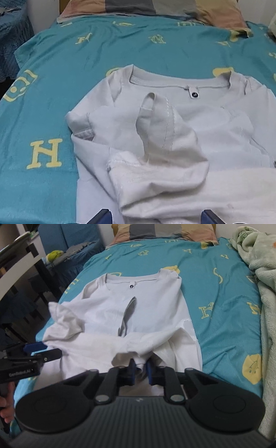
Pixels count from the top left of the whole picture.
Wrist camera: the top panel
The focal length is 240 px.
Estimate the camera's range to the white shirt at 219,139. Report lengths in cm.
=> Its depth is about 24.1cm.
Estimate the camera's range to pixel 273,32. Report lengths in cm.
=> Its depth is about 79.6cm.
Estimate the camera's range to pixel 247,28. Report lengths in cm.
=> Its depth is about 86.5cm.
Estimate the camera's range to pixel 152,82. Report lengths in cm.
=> Its depth is about 39.4cm.
